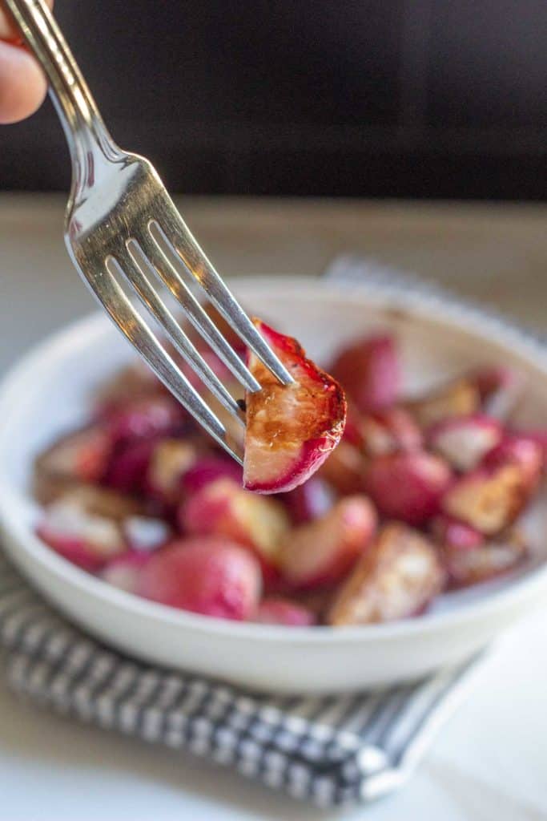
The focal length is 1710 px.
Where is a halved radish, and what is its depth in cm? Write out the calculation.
Pixel: (289, 419)
Endpoints: (278, 491), (298, 342)
Apparent size = √((298 − 278)² + (491 − 342)²) = 150 px
Actual size ≈ 3.0 cm
Distance from the camera = focal length × actual size ÷ apparent size = 1710 × 3.0 ÷ 150 = 34.2 cm
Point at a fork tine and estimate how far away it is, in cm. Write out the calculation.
Pixel: (155, 353)
Endpoints: (74, 260), (240, 464)
Apparent size = √((240 − 74)² + (464 − 260)²) = 263 px
Actual size ≈ 5.3 cm
Distance from the camera = focal length × actual size ÷ apparent size = 1710 × 5.3 ÷ 263 = 34.5 cm
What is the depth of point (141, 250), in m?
0.363
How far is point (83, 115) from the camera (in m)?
0.370
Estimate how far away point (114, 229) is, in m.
0.363
